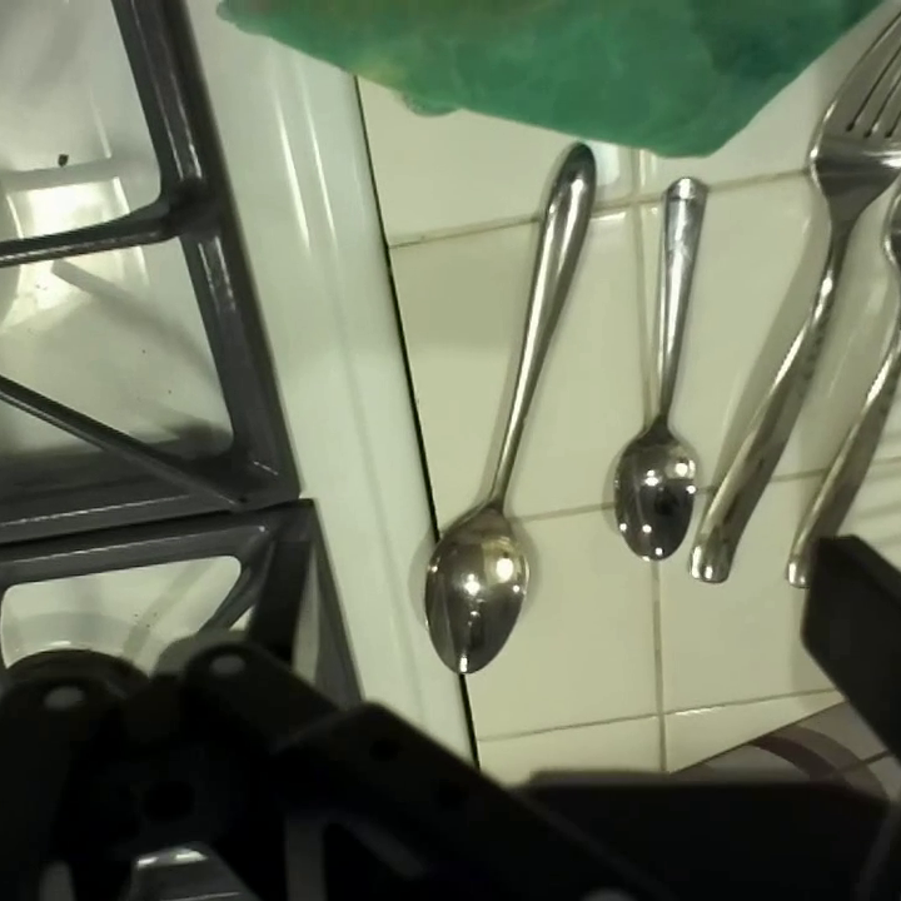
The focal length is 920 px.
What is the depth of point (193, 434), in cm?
35.6
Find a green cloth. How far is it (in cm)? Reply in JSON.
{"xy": [642, 73], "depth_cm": 23.7}
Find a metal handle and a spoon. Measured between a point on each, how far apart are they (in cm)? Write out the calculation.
Metal handle: pixel (747, 473), depth ≈ 33.5 cm
Spoon: pixel (653, 477), depth ≈ 32.5 cm
Difference in the image plane ≈ 3.7 cm
Depth difference = 33.5 - 32.5 = 1.0 cm
Straight-line distance = sqrt(difference in the image plane^2 + depth difference^2) = sqrt(3.7^2 + 1.0^2) = 3.8 cm
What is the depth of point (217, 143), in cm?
27.8
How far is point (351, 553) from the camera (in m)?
0.363
